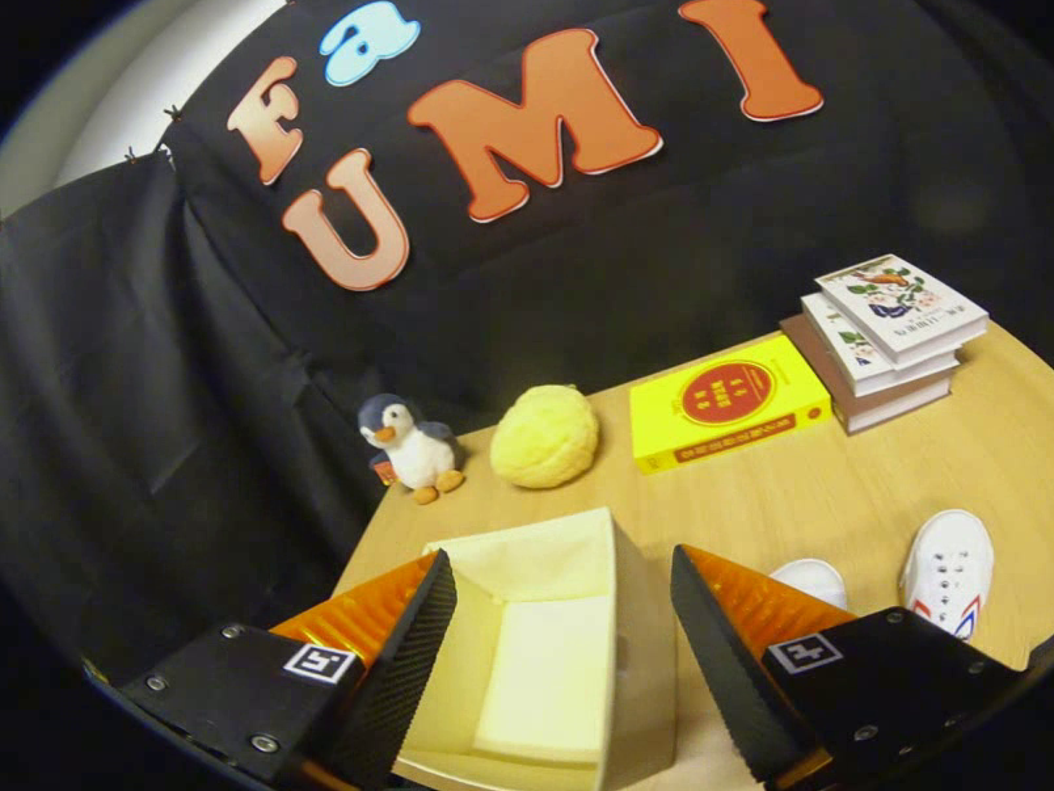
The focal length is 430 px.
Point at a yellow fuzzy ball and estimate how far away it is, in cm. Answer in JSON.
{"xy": [546, 440], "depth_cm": 55.7}
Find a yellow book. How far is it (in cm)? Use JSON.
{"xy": [749, 394], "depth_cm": 51.9}
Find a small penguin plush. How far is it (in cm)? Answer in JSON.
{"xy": [417, 444], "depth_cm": 67.8}
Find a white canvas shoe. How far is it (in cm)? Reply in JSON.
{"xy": [808, 575], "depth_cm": 30.3}
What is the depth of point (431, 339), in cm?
89.7
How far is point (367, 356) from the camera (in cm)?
95.9
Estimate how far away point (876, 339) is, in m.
0.410
